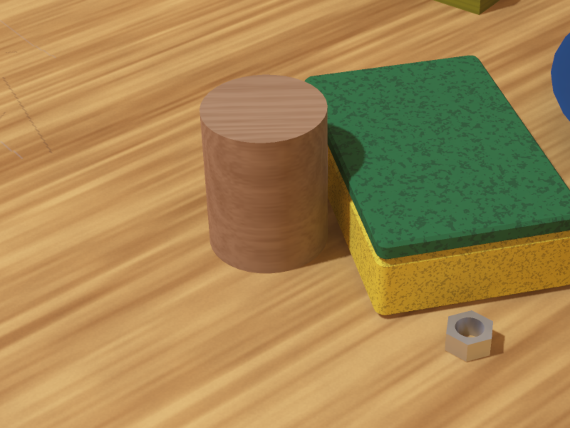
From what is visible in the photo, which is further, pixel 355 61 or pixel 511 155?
pixel 355 61

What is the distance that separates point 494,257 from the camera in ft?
1.155

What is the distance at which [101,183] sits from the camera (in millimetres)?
417

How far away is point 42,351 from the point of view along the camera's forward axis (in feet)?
1.150

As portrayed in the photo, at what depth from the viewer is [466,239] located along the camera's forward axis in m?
0.345

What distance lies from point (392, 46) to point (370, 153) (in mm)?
123

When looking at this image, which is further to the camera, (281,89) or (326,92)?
(326,92)

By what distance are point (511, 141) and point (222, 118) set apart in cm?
9.3

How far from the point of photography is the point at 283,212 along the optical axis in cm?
36.3

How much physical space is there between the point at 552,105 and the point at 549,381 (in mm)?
146

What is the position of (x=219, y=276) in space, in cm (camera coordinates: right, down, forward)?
(-2.1, 1.9, 37.5)

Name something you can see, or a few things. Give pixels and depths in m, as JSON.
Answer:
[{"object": "nut", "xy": [469, 327], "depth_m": 0.350}, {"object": "cylinder", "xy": [266, 172], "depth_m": 0.353}]

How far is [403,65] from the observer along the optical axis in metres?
0.419

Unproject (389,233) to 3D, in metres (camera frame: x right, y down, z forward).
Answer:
(0.030, 0.006, 0.345)

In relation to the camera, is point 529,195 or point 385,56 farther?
point 385,56

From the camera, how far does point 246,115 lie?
1.176ft

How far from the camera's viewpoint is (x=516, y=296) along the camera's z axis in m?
0.365

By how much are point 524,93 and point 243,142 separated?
0.152 m
